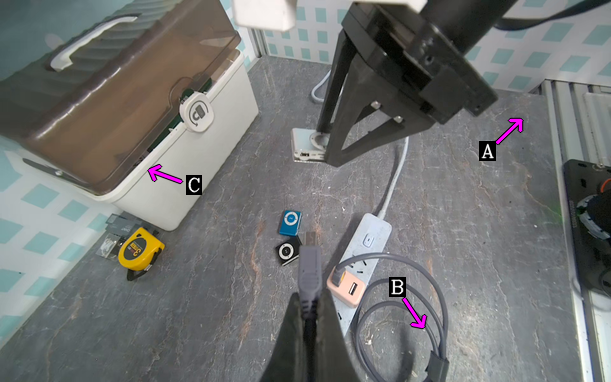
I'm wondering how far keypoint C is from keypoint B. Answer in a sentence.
The estimated distance from keypoint C to keypoint B is 411mm.
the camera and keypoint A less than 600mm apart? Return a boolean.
true
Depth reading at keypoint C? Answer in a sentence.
The camera is separated from keypoint C by 297mm.
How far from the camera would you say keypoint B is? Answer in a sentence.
The estimated depth of keypoint B from the camera is 272mm.
